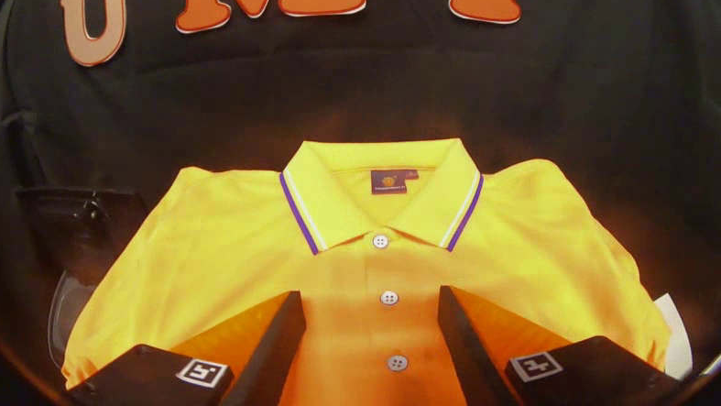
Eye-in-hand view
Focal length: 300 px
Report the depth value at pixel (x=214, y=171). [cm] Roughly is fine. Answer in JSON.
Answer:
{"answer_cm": 67}
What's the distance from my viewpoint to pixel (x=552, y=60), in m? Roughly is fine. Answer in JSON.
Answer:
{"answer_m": 0.52}
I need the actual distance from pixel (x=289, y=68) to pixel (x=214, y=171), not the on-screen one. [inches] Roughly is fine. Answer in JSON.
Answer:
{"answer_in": 13}
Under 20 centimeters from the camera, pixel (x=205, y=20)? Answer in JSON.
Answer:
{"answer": false}
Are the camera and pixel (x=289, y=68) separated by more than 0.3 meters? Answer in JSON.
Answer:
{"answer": true}
